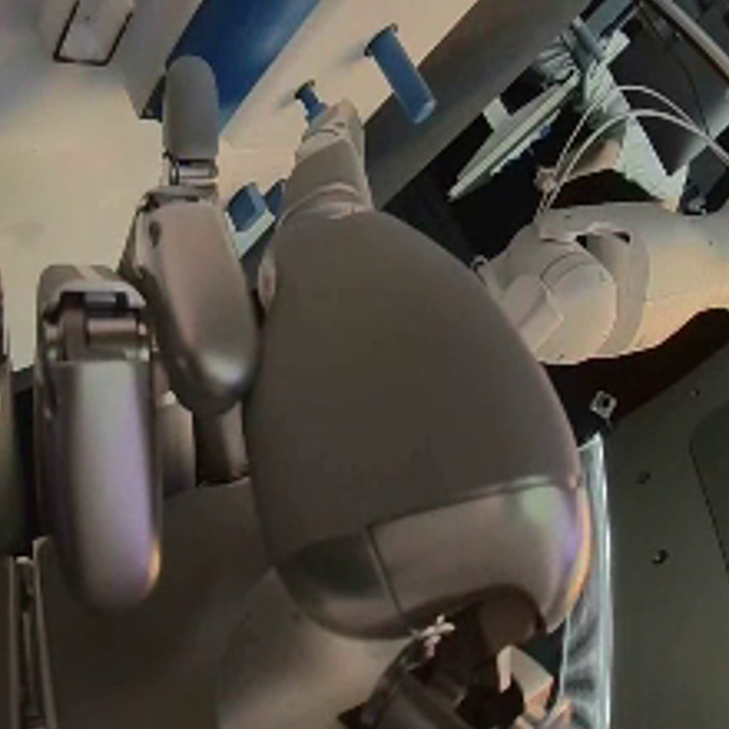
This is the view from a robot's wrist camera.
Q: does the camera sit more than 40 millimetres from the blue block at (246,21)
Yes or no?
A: yes
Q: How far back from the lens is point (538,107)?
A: 1535 millimetres
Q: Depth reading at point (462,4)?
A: 259 millimetres
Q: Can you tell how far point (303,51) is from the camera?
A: 174 millimetres
